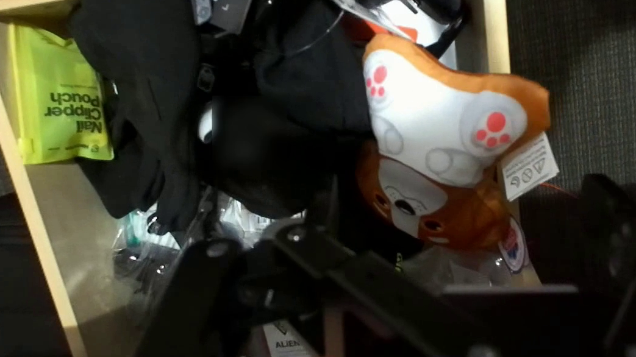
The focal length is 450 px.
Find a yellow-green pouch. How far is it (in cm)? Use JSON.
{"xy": [57, 97], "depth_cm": 31.0}
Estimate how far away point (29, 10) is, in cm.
27.9
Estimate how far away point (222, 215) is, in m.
0.33
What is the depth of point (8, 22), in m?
0.29
